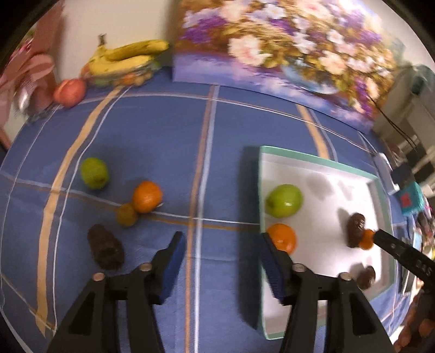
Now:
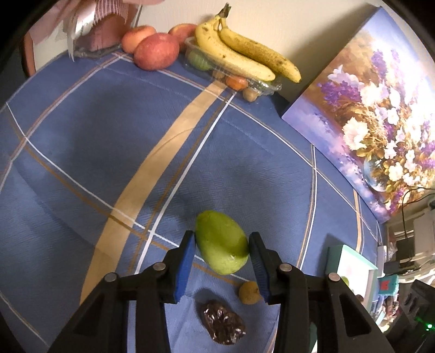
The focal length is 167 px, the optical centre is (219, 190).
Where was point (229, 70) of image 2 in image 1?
[118, 74]
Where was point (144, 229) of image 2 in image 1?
[65, 190]
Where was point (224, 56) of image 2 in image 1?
[107, 69]
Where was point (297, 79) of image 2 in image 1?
[163, 46]
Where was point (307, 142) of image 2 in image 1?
[206, 85]
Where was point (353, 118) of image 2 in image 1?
[231, 39]
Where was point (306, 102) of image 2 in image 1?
[184, 56]
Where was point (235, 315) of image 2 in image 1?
[107, 235]
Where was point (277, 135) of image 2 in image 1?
[165, 94]
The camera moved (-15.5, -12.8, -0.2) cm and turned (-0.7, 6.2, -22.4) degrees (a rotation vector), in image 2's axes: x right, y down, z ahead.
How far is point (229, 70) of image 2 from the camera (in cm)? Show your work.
In image 1: (118, 74)
Lens distortion: too large to triangulate
Depth ≈ 22.6 cm
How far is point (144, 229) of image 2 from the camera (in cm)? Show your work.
In image 1: (65, 190)
Lens distortion: too large to triangulate
Depth ≈ 14.3 cm
